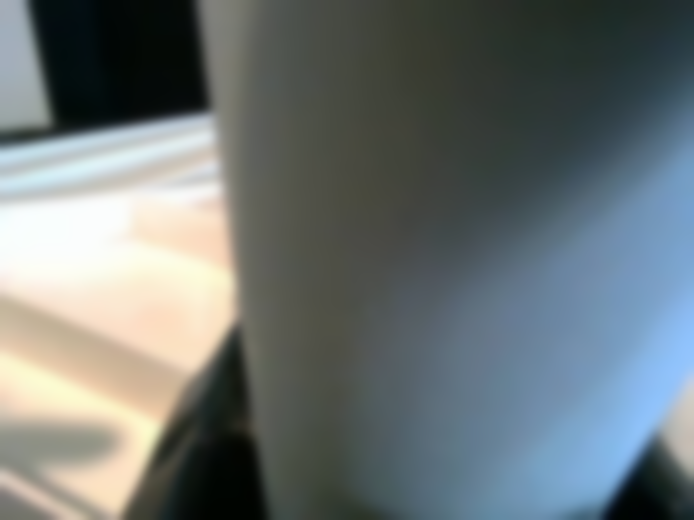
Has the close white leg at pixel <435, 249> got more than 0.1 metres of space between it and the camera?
no
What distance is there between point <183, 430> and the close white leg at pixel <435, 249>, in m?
0.043 metres
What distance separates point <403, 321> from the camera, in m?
0.057 metres
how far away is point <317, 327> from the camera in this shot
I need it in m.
0.060 metres
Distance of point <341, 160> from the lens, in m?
0.052 metres
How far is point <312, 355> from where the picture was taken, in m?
0.061 metres
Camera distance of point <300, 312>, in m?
0.060 metres
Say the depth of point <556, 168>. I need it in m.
0.049 metres
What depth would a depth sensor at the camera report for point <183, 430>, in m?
0.061 metres
